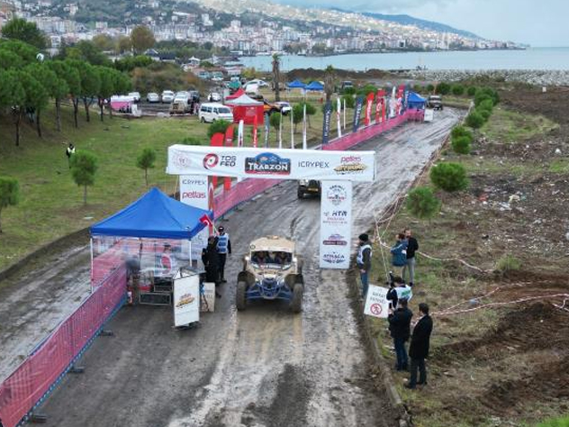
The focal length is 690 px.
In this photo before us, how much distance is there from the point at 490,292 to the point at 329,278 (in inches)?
194

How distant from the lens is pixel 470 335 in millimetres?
16732

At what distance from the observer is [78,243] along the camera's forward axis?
25633mm

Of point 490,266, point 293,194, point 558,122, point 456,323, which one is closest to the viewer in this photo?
point 456,323

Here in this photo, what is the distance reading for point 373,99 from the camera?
66415 mm

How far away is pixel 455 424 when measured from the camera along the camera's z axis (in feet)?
41.1

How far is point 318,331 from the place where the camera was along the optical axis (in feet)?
57.5

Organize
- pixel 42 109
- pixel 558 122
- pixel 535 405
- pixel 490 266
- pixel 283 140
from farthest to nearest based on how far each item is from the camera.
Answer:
pixel 558 122, pixel 283 140, pixel 42 109, pixel 490 266, pixel 535 405

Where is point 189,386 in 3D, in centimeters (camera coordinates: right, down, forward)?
(-198, 359, 1420)

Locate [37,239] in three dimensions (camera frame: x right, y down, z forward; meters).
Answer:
(-9.18, 0.95, 25.13)

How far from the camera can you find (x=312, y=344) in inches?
657

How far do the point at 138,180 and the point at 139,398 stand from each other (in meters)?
25.1

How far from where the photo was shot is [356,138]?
5525 centimetres

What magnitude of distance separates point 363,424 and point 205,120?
173 feet

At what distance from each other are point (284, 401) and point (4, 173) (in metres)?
29.0

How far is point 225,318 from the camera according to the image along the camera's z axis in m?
18.3

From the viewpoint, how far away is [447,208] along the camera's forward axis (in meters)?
31.6

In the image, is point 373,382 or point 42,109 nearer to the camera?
point 373,382

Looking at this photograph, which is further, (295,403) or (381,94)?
(381,94)

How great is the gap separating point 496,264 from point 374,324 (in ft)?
21.8

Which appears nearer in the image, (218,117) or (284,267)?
(284,267)

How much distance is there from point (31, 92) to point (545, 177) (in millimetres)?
31024

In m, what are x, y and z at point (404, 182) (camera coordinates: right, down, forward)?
(6.76, -1.75, 39.47)
